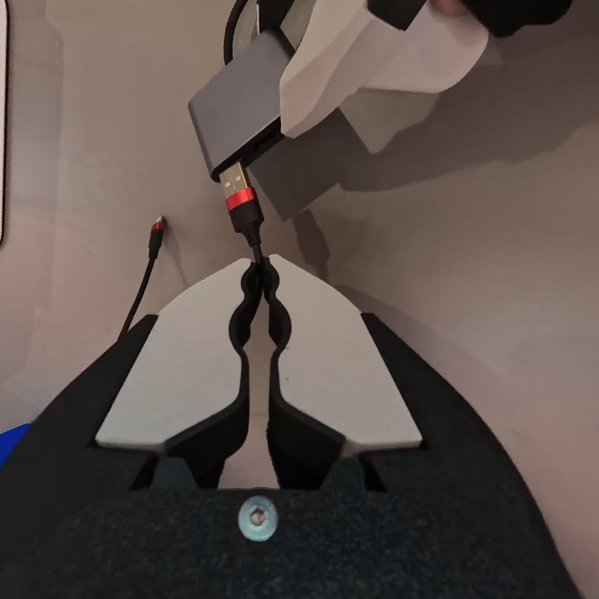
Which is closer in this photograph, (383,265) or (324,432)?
(324,432)

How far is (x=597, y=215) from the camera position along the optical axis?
0.516ft

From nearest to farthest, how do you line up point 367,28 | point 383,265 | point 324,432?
point 324,432, point 367,28, point 383,265

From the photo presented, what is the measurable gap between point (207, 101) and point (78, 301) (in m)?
0.207

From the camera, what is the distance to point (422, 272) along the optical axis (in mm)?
183

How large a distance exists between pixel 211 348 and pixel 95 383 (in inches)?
1.04

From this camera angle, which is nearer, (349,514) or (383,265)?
(349,514)

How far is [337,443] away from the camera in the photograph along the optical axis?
0.066m

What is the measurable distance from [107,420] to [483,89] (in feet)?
0.635

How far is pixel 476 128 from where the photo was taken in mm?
162

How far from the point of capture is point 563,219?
16.1 cm

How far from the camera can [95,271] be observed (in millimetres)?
252

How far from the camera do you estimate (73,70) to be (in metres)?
0.220

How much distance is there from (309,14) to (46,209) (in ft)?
0.805

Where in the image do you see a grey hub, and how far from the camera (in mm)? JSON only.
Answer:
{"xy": [238, 107], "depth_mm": 143}

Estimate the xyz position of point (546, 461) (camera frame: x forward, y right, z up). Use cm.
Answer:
(18.5, 12.0, -8.0)

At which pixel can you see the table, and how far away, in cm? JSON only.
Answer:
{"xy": [469, 275], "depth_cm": 17.6}

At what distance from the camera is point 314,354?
83 mm

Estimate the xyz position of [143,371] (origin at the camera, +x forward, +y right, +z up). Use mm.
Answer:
(74, -36, -17)
